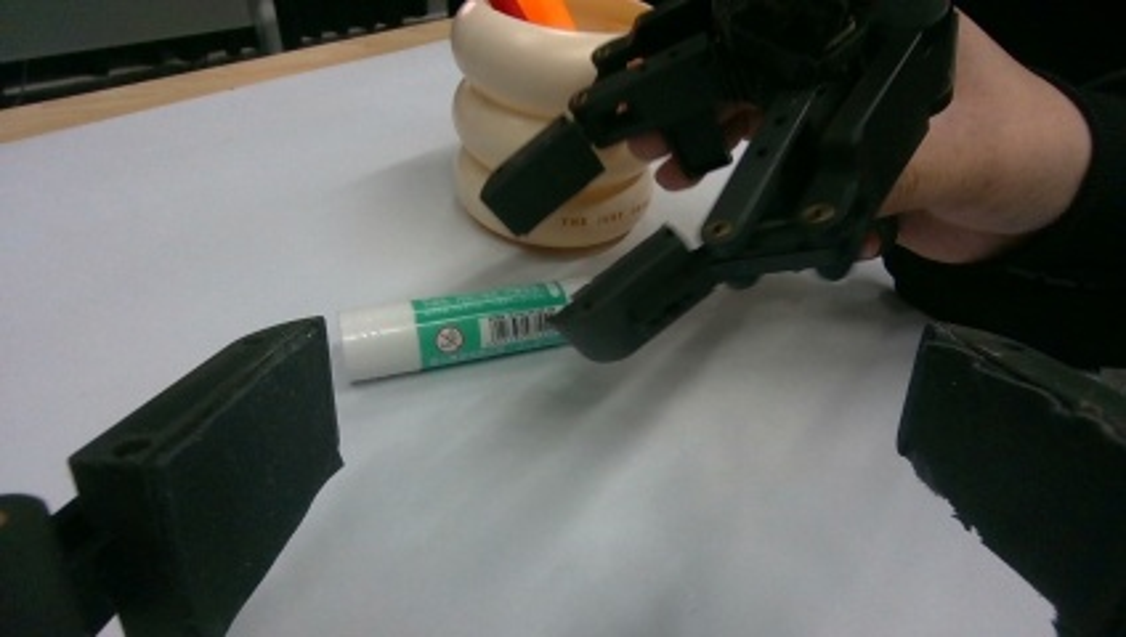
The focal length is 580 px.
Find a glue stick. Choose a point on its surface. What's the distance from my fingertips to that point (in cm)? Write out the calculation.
Where the fingertips would meet: pixel (612, 357), depth ~ 11.4 cm
Glue stick: pixel (420, 335), depth ~ 20.0 cm
Ahead = object depth - fingertip depth = 20.0 - 11.4 = 8.6 cm
Right of the fingertips ~ -5.9 cm
Down from the fingertips ~ -0.2 cm
Total distance = sqrt(ahead**2 + right**2 + down**2) = sqrt(8.6**2 + (-5.9)**2 + (-0.2)**2) = 10.4 cm
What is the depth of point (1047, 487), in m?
0.066
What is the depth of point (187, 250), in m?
0.253
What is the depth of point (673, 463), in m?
0.197
